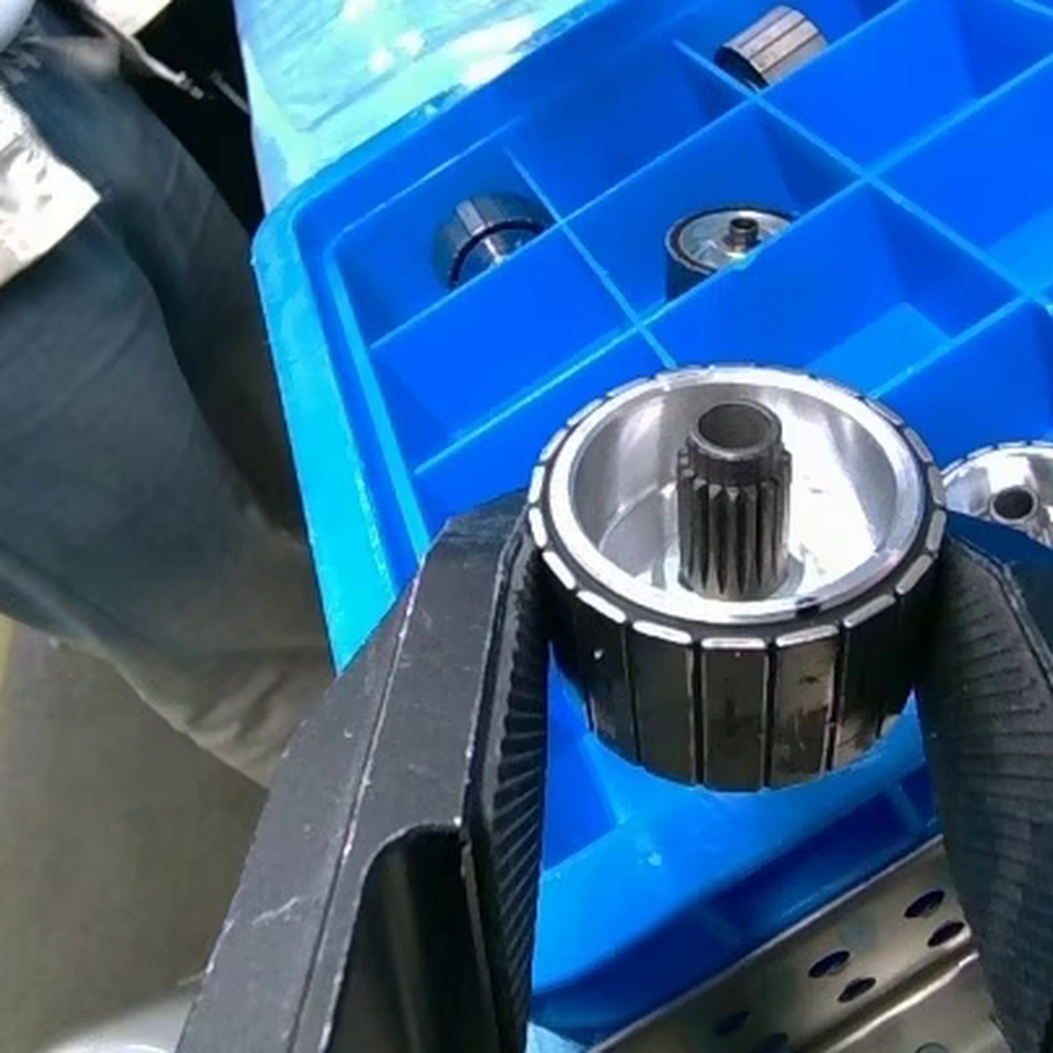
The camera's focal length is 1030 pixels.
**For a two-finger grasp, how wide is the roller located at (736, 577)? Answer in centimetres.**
3.2 cm.

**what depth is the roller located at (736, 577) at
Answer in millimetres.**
85 mm.

